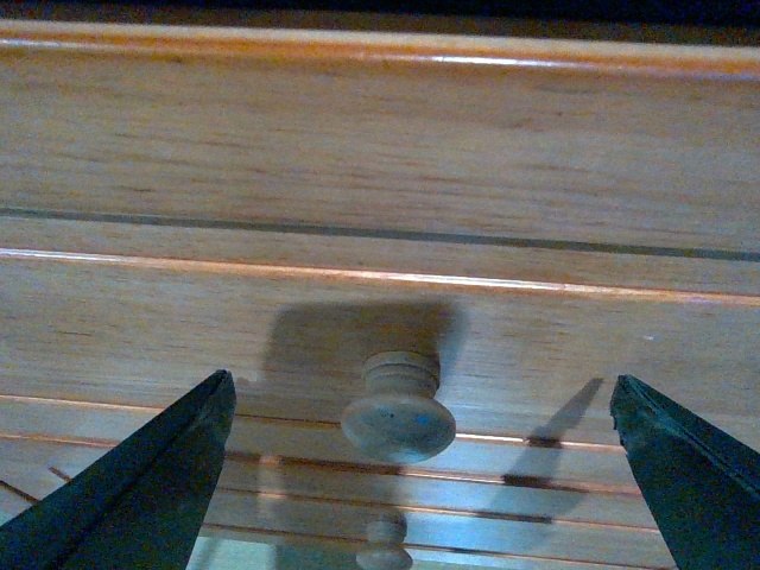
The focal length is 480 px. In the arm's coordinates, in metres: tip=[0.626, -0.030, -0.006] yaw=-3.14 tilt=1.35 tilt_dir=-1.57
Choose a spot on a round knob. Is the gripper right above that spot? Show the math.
Round knob: pixel (398, 417)
Spot straight below the gripper: (420, 391)
Gap right in the picture ≈ -0.005 m
Gap up in the picture ≈ -0.007 m
Picture right, in the arm's axes = (cos(yaw), sin(yaw)) = (cos(-3.14), sin(-3.14)) = (-1.000, -0.002)
Picture up, in the arm's axes = (-sin(yaw), cos(yaw)) = (0.002, -1.000)
Move = gap right × picture right + gap up × picture up = -0.005 × (-1.000, -0.002) + (-0.007) × (0.002, -1.000) = (0.005, 0.007) m
Goal = tip + move = (0.626, -0.030) + (0.005, 0.007) = (0.631, -0.023) m
Length of the move = √(0.005² + 0.007²) = 0.009 m
Lined up (within 0.02 m)? 0.009 < 0.02, so yes
